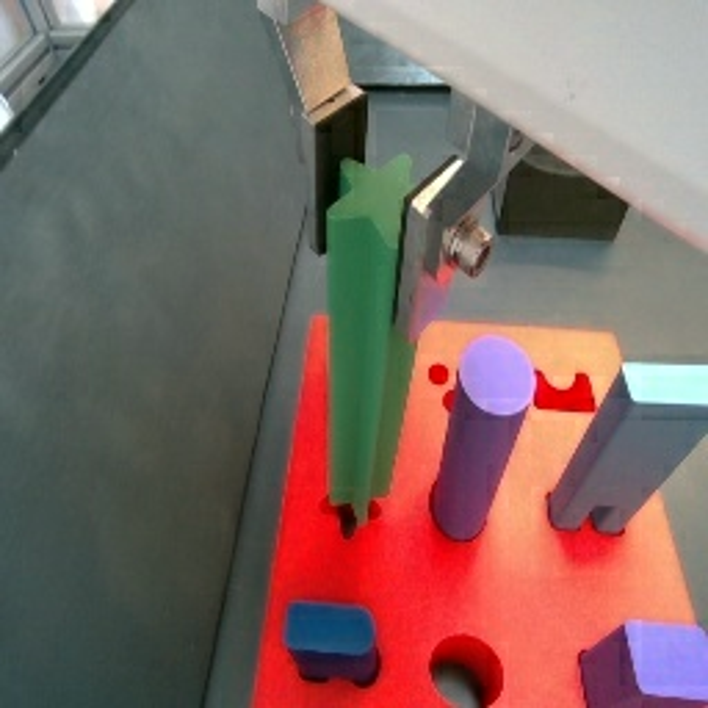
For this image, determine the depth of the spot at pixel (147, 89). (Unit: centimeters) It's roughly 36 cm from the lens.
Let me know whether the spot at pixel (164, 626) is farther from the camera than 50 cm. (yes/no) No.
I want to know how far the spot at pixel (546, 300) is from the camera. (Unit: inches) Approximately 16 in.
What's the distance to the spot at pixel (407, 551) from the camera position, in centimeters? Estimated at 25 cm.
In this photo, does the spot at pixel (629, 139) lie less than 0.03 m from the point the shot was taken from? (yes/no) No.
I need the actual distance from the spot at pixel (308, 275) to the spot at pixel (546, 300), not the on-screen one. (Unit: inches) Estimated: 9 in.
